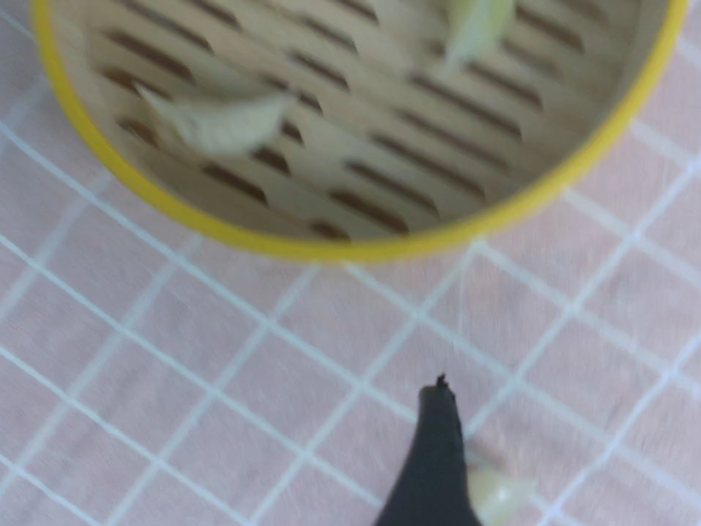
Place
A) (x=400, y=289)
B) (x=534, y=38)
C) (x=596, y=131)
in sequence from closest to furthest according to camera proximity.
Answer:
1. (x=596, y=131)
2. (x=534, y=38)
3. (x=400, y=289)

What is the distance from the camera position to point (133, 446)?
286mm

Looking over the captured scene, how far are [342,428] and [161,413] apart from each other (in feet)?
0.257

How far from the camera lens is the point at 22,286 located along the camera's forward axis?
0.945 feet

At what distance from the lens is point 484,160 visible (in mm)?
255

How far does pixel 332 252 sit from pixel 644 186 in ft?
0.457

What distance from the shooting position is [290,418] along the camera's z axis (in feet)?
0.923

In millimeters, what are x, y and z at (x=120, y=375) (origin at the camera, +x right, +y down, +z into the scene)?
(-99, 48, 286)

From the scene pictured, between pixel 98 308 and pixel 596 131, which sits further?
pixel 98 308

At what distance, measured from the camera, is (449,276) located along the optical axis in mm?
277

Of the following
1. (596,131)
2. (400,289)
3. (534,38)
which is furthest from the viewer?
(400,289)

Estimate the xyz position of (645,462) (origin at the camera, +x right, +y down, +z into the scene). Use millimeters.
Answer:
(122, 82, 272)

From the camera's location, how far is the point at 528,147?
25.4 centimetres

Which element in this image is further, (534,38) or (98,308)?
(98,308)

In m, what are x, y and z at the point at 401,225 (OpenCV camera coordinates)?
(0.020, -0.015, 0.257)

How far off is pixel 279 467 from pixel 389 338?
73mm

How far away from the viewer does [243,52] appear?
0.262 metres

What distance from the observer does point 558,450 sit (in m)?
0.275

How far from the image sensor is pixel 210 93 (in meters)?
0.262

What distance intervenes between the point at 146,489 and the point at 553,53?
9.61 inches

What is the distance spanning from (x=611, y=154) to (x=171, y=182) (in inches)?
6.96

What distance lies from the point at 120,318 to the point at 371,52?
152 millimetres

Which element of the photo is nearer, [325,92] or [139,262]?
[325,92]
